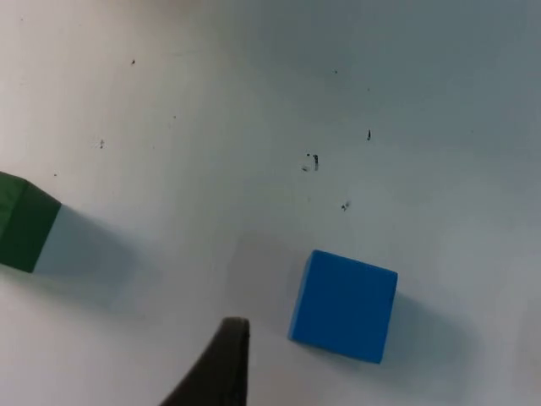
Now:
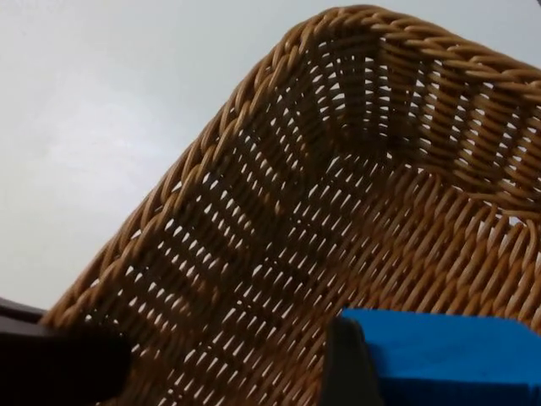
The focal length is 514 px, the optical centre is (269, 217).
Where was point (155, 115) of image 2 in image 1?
out of view
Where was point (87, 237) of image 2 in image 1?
out of view
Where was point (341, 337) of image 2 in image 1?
on the gripper
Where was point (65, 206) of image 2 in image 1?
out of view
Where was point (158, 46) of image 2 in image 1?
out of view
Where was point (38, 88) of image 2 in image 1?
out of view
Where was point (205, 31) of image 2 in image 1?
out of view
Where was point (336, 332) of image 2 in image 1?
on the gripper
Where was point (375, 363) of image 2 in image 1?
on the gripper
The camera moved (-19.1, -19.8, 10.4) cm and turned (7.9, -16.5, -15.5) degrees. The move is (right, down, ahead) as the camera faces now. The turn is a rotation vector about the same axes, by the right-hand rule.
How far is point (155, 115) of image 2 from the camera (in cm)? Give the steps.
Match in image 1: out of view, so can't triangulate
Depth ≈ 45.7 cm
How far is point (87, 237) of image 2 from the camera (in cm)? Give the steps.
Match in image 1: out of view, so can't triangulate
Depth ≈ 41.6 cm
